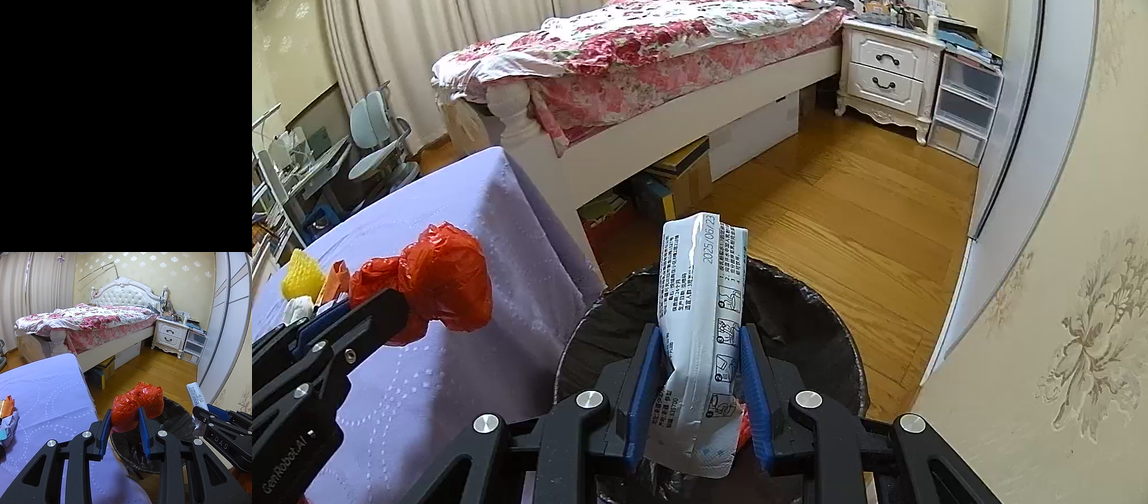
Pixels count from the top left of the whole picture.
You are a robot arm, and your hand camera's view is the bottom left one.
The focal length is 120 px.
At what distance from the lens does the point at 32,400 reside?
18.7cm

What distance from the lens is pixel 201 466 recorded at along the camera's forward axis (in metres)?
0.042

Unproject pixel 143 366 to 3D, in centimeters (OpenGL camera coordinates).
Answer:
(21.8, 14.3, -148.2)

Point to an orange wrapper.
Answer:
[8, 407]

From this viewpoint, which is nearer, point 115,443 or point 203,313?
point 115,443

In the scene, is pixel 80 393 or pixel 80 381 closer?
pixel 80 393

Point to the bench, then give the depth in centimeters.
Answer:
[46,388], 22.0 centimeters

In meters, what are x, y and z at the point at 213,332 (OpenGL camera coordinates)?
(1.093, 0.582, -1.118)

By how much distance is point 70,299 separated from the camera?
2439 mm

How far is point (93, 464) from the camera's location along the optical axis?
0.382 ft

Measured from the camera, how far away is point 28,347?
104.9 centimetres

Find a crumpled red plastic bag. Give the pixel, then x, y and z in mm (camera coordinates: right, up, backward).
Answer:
(137, 405), at (12, -27, -116)

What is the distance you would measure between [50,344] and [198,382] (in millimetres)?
1538

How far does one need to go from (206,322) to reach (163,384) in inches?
59.78

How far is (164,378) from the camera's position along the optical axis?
1.326 metres

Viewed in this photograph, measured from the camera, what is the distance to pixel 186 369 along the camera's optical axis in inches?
60.66

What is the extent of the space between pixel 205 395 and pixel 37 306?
3.365 metres

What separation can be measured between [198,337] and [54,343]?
6.080 ft

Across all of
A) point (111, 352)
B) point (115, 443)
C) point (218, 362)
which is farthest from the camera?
point (111, 352)

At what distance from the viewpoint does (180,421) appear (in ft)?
1.172
